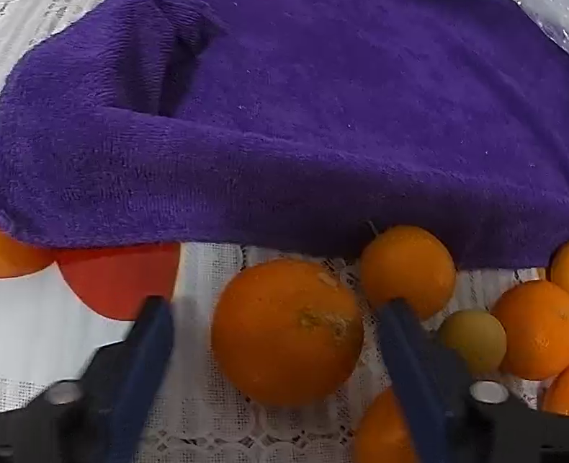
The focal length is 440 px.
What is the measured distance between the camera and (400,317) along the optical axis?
0.107 metres

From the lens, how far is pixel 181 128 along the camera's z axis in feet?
0.381

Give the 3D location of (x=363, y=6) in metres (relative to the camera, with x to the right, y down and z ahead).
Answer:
(0.051, -0.141, 0.252)

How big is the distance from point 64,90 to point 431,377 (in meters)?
0.120

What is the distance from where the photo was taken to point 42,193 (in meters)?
0.118

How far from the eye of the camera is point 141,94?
13.6 cm

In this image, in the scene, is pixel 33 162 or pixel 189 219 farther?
pixel 189 219

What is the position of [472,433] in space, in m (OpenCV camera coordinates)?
(0.035, 0.038, 0.072)

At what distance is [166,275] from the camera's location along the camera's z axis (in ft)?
0.441

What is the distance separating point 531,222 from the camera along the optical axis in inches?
6.27

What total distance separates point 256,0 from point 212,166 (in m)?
0.143

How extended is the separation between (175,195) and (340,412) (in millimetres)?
83

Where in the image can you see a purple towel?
[327,96]

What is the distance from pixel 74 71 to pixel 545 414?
5.79 inches

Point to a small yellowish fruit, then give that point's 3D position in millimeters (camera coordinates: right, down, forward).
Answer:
[472,340], at (62, 37, 135)

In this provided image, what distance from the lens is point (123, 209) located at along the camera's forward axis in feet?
0.417

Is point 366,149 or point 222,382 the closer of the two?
point 222,382

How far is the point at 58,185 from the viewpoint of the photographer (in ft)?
0.387

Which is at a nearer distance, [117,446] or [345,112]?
[117,446]
